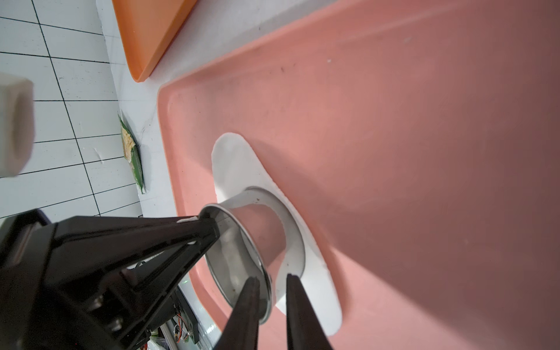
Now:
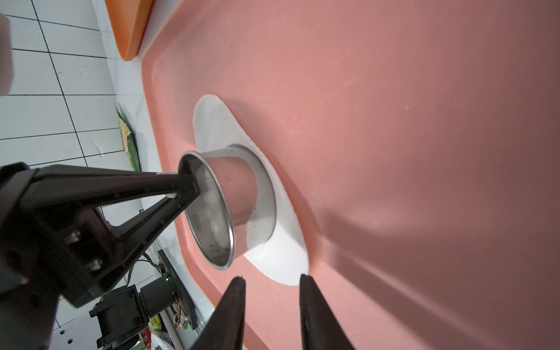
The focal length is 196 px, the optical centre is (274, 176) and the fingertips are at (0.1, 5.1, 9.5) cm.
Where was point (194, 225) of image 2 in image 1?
[213, 266]
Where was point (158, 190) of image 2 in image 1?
[180, 240]
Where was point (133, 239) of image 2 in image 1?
[152, 289]
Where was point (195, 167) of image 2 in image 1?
[215, 213]
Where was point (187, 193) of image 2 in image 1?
[207, 238]
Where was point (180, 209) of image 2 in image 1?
[199, 254]
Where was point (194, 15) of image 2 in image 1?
[226, 72]
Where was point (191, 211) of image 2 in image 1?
[210, 253]
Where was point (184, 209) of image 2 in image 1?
[203, 254]
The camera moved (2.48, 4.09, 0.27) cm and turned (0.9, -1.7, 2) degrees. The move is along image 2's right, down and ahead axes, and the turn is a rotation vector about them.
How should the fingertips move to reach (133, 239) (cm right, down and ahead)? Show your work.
Same point in image 1: (152, 289)
Lens distortion: small
Without the rotation = (152, 289) rotated by (-0.9, 1.7, -2) degrees = (163, 295)
Shift in y = 295 - 239 = 56 px
Pixels from centre = 295 - 176 = 119 px
Depth = (focal length * move down - pixels from centre * move ahead) / shift = (196 * 4.09 - 119 * 0.27) / 56 = (801.64 - 32.13) / 56 = 769.51 / 56 = 13.7 cm
Right of the camera ~ -9.8 cm
Down from the camera ~ 4.2 cm
Offset = (right, down, depth) - fingertips = (-9.8, 4.2, 13.7) - (0.1, 5.1, 9.5) = (-9.9, -0.9, 4.2) cm
Would the fingertips close on that exact spot? no
